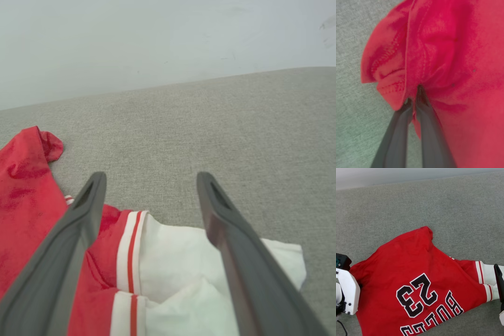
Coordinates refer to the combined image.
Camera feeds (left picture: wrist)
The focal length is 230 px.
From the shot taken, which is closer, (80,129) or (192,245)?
(192,245)

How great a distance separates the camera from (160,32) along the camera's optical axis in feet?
1.671

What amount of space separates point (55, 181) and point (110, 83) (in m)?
0.416

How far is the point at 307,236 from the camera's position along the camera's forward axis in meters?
0.182

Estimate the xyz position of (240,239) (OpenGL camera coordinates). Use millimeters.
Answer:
(24, -23, -77)

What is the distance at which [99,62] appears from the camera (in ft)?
1.789

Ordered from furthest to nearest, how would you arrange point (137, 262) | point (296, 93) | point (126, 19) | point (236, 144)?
point (126, 19)
point (296, 93)
point (236, 144)
point (137, 262)

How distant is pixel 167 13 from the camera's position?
484mm

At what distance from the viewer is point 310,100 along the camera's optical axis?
1.030 feet

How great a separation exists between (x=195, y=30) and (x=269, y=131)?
0.363 m

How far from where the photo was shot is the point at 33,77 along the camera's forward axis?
561 mm

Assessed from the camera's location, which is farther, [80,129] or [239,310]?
[80,129]

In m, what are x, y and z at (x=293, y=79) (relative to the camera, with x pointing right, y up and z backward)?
(0.197, 0.140, -0.369)

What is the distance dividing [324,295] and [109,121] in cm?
29.1

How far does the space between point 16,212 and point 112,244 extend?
3.93 inches

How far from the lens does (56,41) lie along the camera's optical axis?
1.663ft

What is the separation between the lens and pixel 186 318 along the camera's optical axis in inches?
5.11
